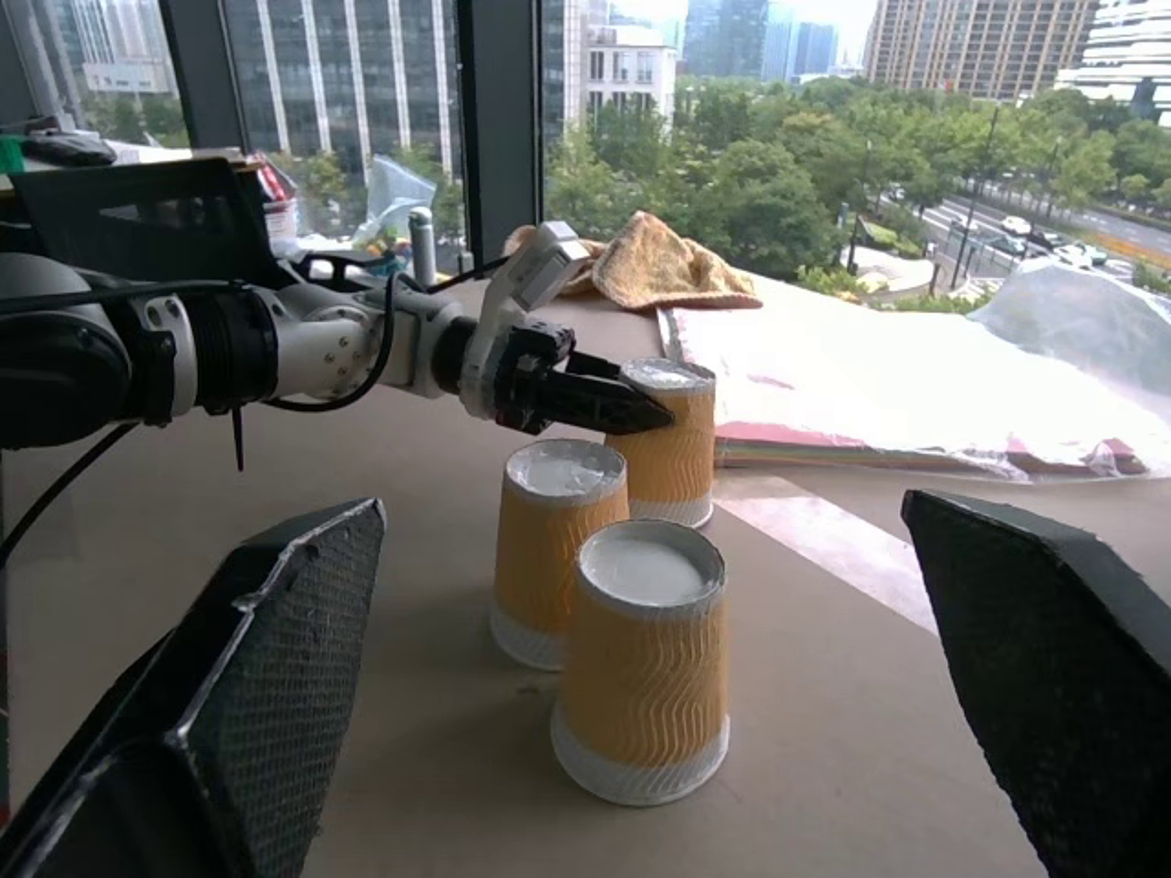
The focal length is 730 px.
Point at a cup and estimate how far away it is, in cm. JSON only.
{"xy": [641, 714], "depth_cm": 25.2}
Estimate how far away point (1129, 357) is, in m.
0.51
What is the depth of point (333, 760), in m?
0.08
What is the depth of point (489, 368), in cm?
37.7
